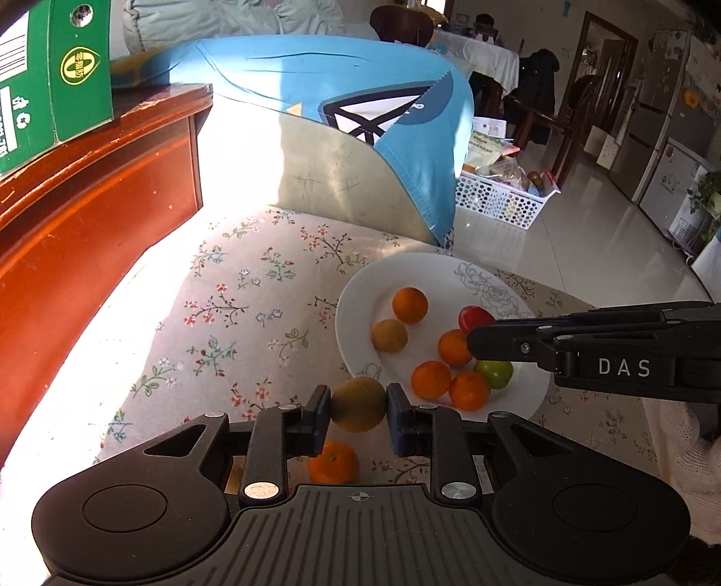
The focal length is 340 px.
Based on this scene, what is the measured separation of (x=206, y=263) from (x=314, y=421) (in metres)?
0.273

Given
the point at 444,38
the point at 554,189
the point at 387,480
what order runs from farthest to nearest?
1. the point at 444,38
2. the point at 554,189
3. the point at 387,480

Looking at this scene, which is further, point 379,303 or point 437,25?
point 437,25

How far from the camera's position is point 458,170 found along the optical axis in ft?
1.117

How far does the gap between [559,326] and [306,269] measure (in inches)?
9.95

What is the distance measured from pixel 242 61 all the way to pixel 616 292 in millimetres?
1408

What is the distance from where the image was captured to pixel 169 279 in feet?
0.986

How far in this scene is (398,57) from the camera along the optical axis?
0.851 ft

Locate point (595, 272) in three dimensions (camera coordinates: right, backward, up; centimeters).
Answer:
(94.6, -112.2, 15.6)

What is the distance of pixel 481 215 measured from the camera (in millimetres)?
1226

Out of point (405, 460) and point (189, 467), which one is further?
point (405, 460)

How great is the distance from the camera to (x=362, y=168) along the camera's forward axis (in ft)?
1.135

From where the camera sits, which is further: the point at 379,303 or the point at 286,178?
the point at 286,178

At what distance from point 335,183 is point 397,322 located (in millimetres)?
189

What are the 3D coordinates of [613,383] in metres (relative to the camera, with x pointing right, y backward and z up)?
(0.087, -0.090, -0.025)

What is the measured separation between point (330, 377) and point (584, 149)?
4085mm

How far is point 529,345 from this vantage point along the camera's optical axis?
142 mm

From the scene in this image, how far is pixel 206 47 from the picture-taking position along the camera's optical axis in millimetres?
277

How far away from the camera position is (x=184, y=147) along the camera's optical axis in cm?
32.2

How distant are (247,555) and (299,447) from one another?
0.058 m

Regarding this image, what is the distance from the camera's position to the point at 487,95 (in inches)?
78.49

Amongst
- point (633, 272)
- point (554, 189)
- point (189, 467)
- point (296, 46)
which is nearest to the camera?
point (189, 467)

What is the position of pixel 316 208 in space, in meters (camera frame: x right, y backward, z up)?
(-0.055, -0.392, 0.125)
